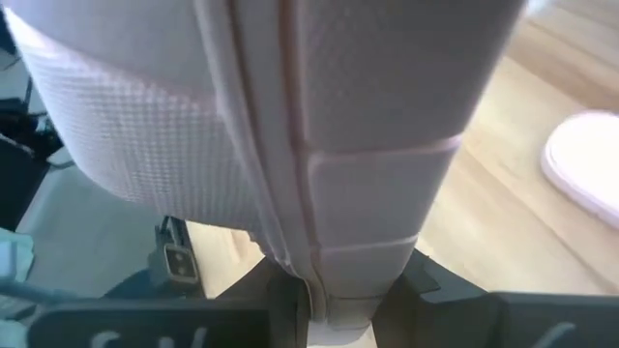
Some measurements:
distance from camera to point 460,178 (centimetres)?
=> 31.8 cm
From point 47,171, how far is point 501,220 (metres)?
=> 3.004 m
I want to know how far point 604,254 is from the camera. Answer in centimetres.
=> 24.9 cm
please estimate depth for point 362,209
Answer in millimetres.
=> 60 mm
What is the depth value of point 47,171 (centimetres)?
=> 237.0 cm
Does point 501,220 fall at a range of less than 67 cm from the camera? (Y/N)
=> Y
